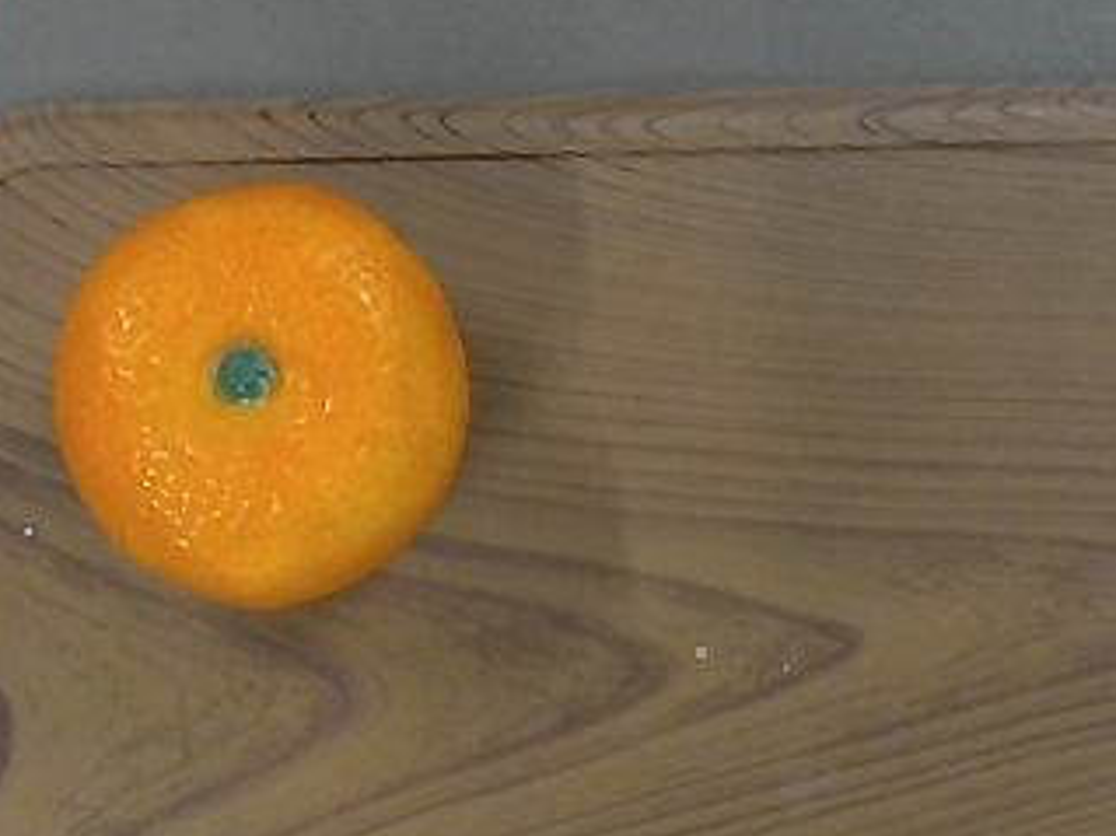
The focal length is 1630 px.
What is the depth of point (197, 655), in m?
0.314
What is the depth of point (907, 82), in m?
0.324
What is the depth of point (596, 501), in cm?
31.6
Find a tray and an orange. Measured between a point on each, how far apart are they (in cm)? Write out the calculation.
Tray: at (879, 767), depth ≈ 31.7 cm
Orange: at (257, 365), depth ≈ 26.3 cm
Difference across the image ≈ 13.6 cm
Depth difference = 31.7 - 26.3 = 5.4 cm
Straight-line distance = √(difference across the image² + depth difference²) = √(13.6² + 5.4²) = 14.6 cm
